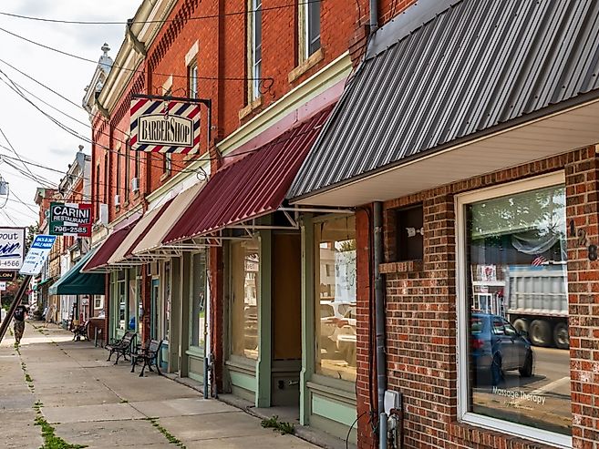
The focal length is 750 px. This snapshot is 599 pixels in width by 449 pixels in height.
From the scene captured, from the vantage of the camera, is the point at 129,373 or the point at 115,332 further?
the point at 115,332

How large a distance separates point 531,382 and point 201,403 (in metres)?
8.00

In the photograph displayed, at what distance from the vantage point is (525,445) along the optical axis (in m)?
5.66

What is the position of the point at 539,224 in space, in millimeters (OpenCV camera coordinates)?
(1867, 0, 5885)

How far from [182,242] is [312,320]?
4464 millimetres

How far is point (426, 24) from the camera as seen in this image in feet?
21.6

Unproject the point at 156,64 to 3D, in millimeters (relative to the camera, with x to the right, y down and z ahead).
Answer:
(-3848, -4312, 20057)

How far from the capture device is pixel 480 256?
21.9ft

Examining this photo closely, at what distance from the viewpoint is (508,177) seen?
19.8 ft

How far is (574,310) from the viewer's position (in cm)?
524

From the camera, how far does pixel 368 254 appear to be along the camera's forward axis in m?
8.15

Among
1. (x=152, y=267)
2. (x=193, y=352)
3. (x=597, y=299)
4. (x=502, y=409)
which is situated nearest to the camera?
(x=597, y=299)

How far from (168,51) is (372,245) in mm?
12211

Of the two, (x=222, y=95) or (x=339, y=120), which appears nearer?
(x=339, y=120)

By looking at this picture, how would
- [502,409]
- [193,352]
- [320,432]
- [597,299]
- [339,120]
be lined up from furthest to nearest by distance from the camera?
1. [193,352]
2. [320,432]
3. [339,120]
4. [502,409]
5. [597,299]

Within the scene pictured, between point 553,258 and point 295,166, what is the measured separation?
326cm

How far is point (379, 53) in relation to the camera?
7.40 metres

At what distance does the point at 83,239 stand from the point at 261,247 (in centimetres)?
2541

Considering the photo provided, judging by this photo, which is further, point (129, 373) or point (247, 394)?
point (129, 373)

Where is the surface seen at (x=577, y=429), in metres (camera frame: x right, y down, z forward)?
(1.88, 1.39, 5.13)

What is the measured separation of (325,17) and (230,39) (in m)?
4.48

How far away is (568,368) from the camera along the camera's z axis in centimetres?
547

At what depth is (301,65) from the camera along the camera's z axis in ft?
32.9
